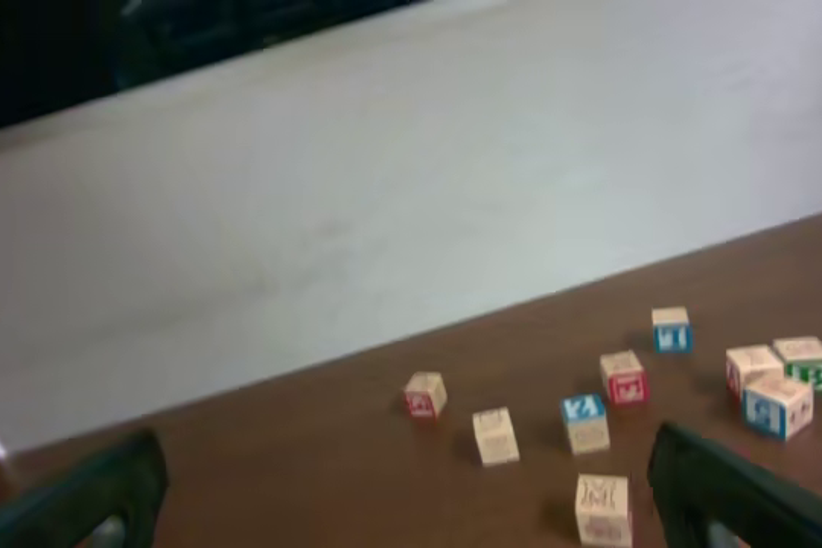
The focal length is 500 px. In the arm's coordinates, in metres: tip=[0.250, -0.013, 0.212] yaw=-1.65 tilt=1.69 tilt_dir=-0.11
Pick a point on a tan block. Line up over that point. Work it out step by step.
Tan block: pixel (603, 510)
Spot straight below the gripper: below the image
Gap right in the image ≈ 0.070 m
Gap up in the image ≈ 0.159 m
Image right, in the arm's axes = (cos(yaw), sin(yaw)) = (cos(-1.65), sin(-1.65)) = (-0.079, -0.997)
Image up, in the arm's axes = (-sin(yaw), cos(yaw)) = (0.997, -0.079)
Move = gap right · image right + gap up · image up = 0.070 · (-0.079, -0.997) + 0.159 · (0.997, -0.079) = (0.153, -0.082) m
New position = tip + move = (0.250, -0.013) + (0.153, -0.082) = (0.403, -0.095) m
Distance to move = √(0.153² + (-0.082)²) = 0.174 m
Already lined up (within 0.02 m)? 0.174 ≥ 0.02, so no
